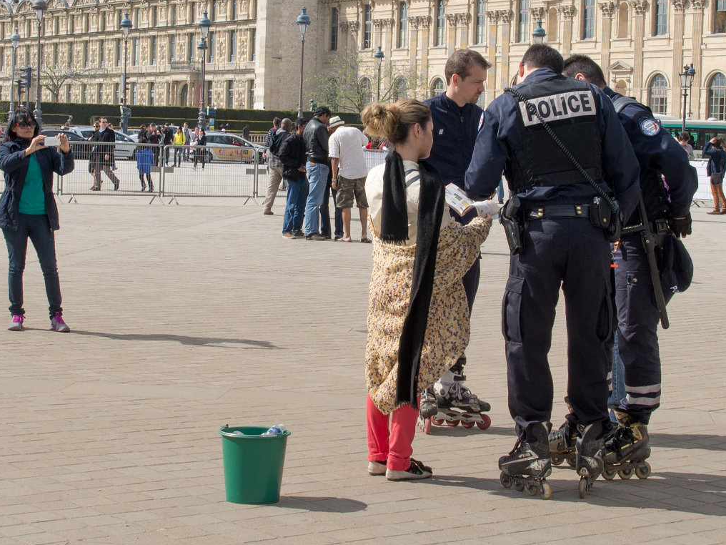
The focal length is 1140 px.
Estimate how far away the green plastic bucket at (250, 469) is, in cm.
438.3
